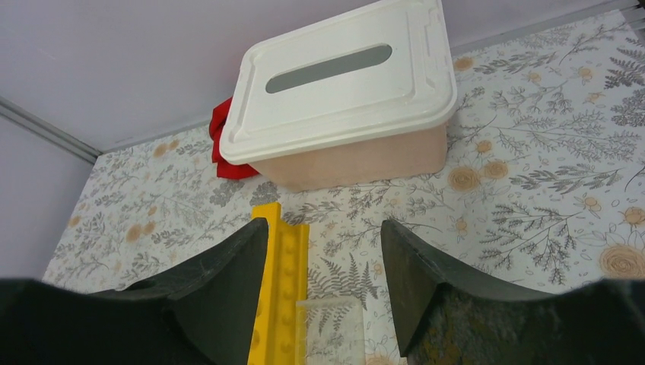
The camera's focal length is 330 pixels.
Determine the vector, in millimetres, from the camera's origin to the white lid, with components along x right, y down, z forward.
(70, -92, 345)

